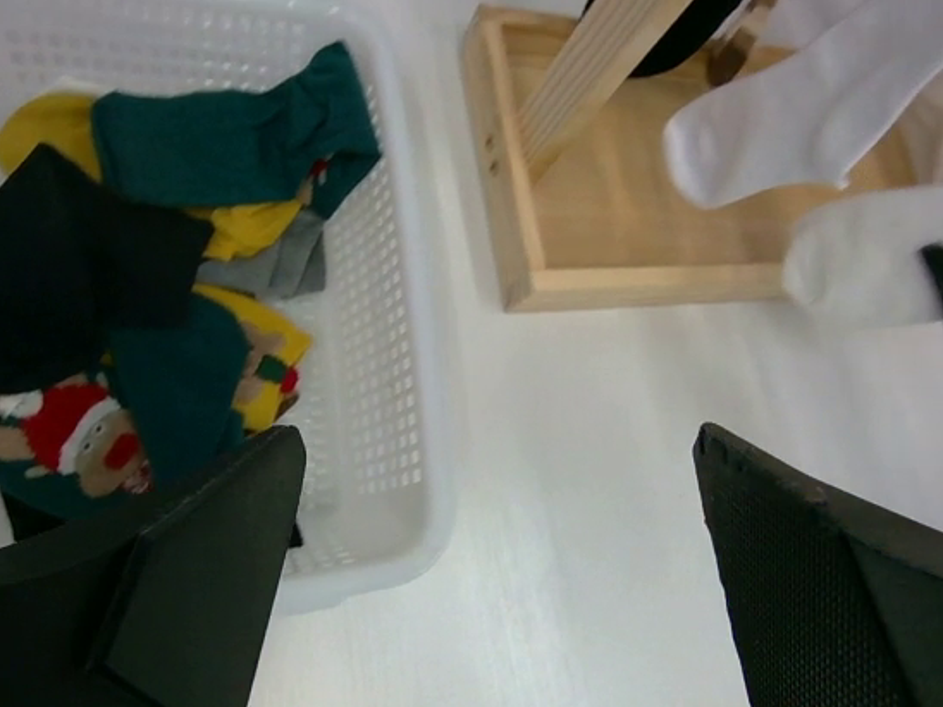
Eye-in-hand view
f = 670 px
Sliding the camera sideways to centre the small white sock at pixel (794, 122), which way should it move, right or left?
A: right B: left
A: right
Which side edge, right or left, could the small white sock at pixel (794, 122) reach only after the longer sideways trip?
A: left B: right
A: left
